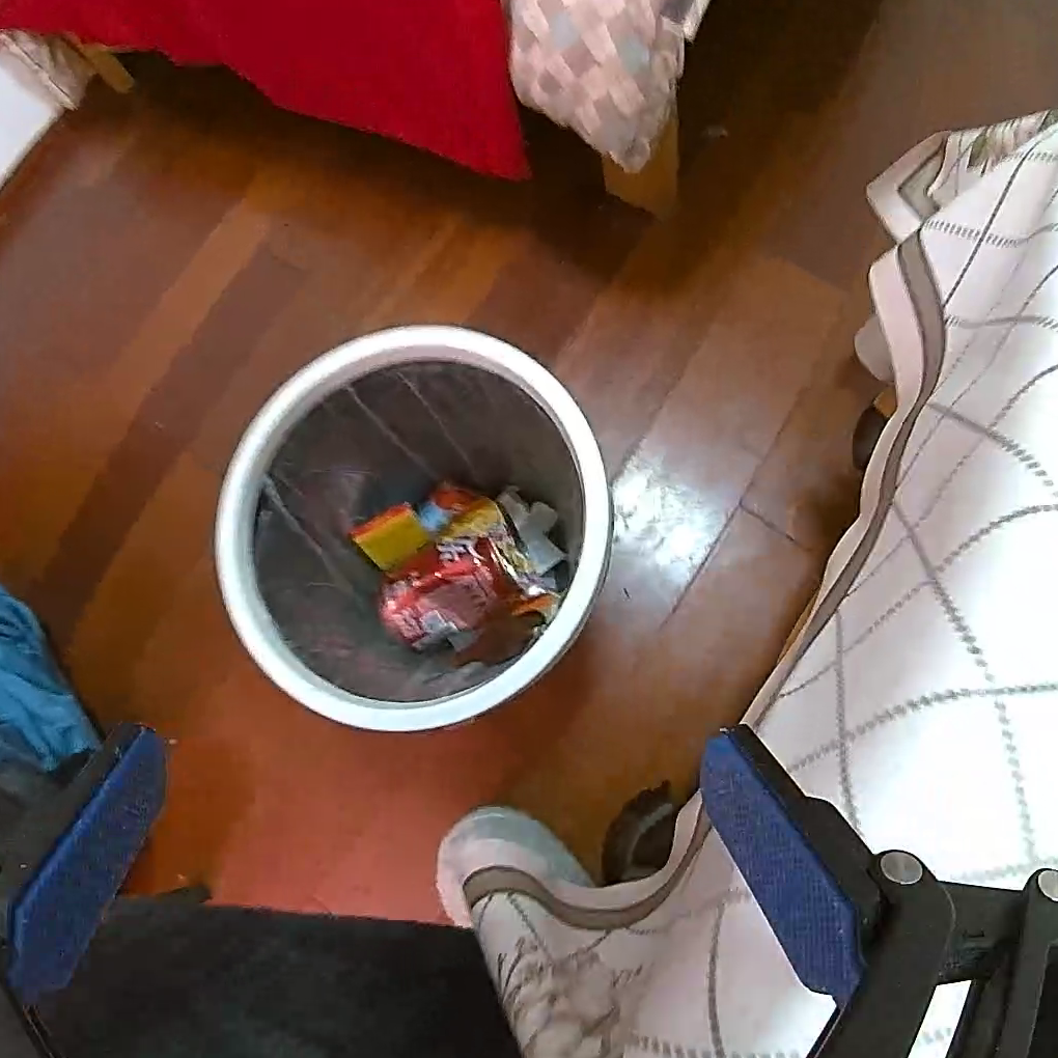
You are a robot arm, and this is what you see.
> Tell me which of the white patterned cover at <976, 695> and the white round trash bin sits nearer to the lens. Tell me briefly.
the white patterned cover
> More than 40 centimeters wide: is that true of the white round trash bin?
no
